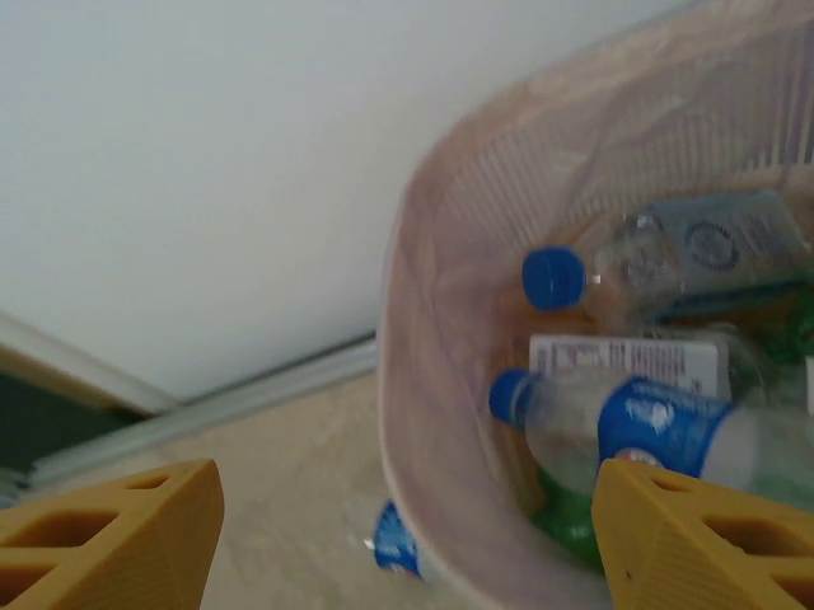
<question>After turning the printed photo 360 degrees, which side of the blue cap at (552, 270) is the bottle at (714, 253) on, left or right?</question>
<answer>Right</answer>
<question>With the gripper at the image centre, which of its sides is less likely to bump the blue cap at (552, 270), right or left?</question>
<answer>Left</answer>
